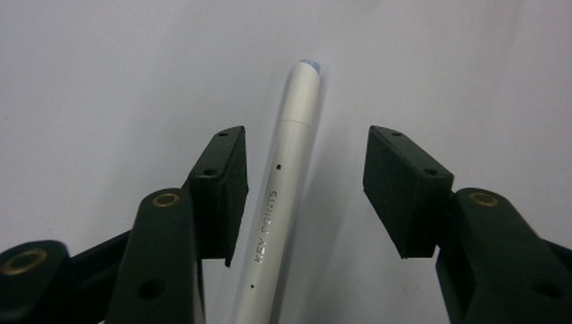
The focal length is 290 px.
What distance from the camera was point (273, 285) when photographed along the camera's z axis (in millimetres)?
121

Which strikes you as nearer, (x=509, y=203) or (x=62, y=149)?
(x=509, y=203)

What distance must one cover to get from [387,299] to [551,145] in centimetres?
9.9

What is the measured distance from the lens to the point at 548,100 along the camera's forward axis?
0.131m

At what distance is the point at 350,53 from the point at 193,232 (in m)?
0.113

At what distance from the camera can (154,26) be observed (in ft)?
0.486

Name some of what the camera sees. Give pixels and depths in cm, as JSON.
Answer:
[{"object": "pen", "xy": [283, 182], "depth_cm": 12.2}]

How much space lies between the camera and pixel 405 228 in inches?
3.04

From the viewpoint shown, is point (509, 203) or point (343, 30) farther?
point (343, 30)

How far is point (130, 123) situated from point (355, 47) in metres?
0.115

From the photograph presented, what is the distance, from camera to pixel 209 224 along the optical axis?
0.257ft

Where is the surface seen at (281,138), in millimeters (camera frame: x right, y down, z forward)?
(-2, -10, 124)

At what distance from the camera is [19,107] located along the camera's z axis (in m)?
0.147

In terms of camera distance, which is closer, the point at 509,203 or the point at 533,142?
the point at 509,203

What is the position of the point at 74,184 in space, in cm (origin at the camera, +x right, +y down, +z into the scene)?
(-10.2, 1.1, 14.0)

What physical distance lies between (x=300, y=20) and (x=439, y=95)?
75 mm

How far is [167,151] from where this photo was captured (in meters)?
0.139

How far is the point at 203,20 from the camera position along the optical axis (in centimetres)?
14.7
